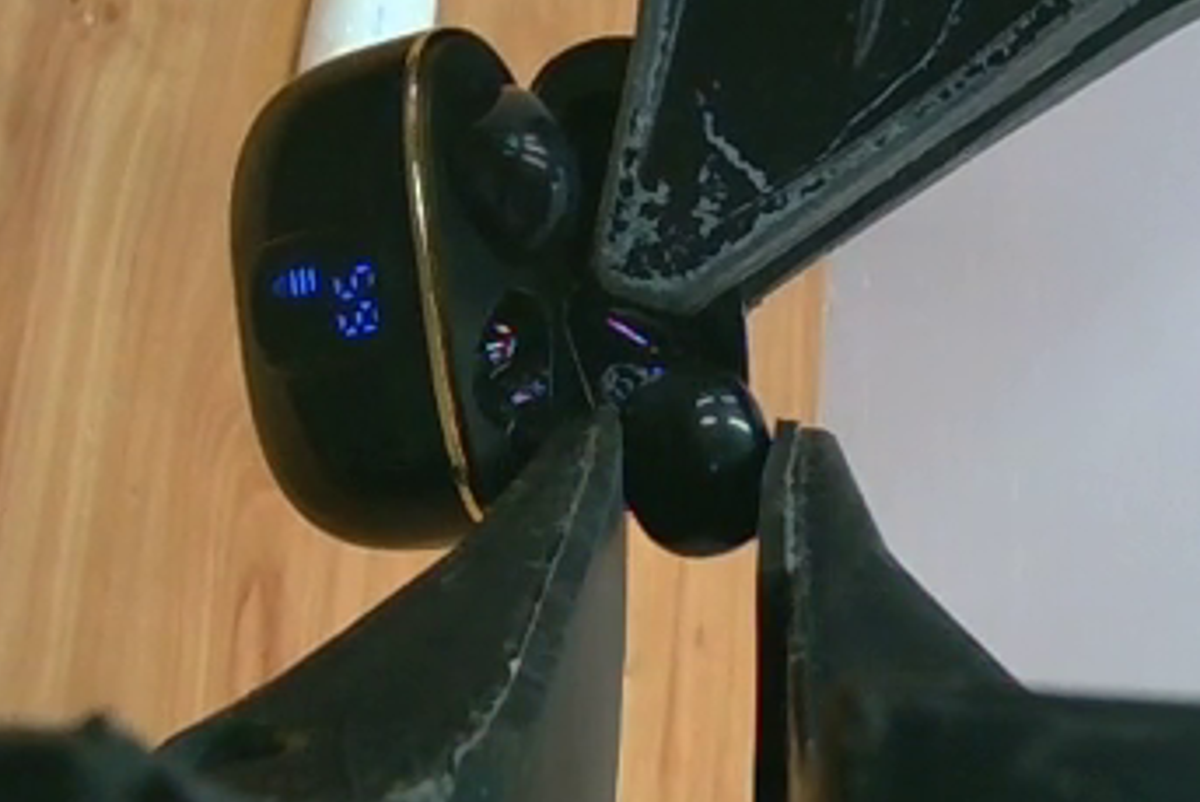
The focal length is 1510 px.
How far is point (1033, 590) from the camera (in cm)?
66.8
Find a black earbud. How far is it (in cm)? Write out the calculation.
Pixel: (690, 411)
Edge pixels: (696, 365), (696, 555)
Size in pixels = 555 − 365 = 190 px
True size ≈ 1.9 cm
Depth = focal length × true size ÷ size in pixels = 1510 × 1.9 ÷ 190 = 15.1 cm
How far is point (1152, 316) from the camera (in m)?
0.673
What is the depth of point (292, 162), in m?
0.152
